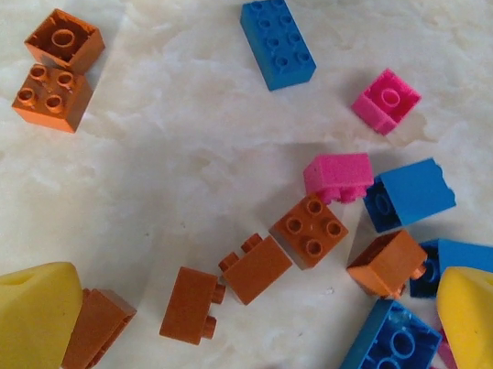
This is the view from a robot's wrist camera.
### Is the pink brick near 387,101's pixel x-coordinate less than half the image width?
no

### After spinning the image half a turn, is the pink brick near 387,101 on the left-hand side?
yes

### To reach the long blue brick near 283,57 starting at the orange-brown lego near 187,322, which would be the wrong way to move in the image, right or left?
left

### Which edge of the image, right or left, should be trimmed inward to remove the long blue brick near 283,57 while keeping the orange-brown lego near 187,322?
right

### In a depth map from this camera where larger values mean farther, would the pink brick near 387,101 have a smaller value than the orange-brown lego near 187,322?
no

